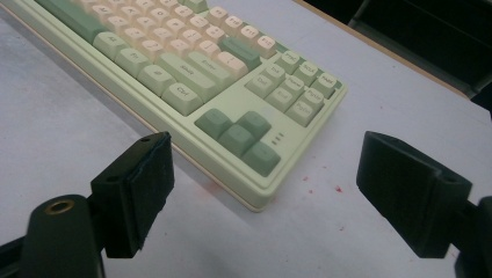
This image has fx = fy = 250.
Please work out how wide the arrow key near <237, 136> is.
0.017 meters
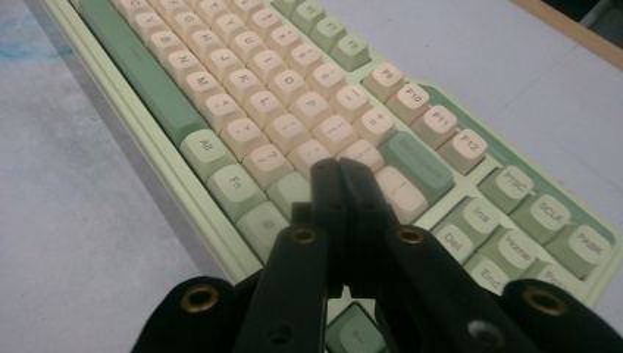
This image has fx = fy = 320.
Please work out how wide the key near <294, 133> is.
0.016 meters
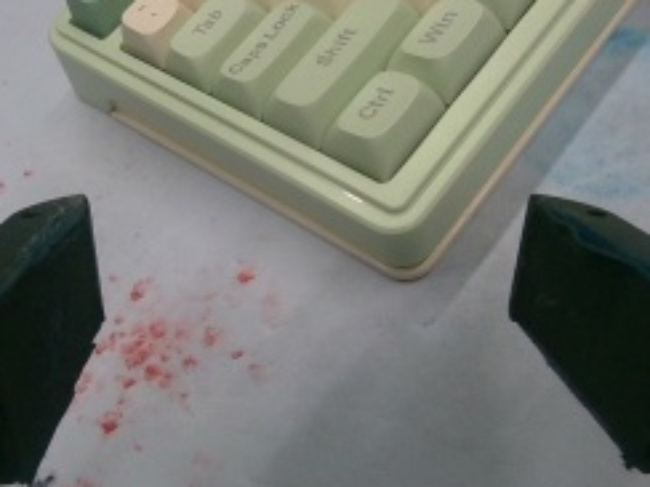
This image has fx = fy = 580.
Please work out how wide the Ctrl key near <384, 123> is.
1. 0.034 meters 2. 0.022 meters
2
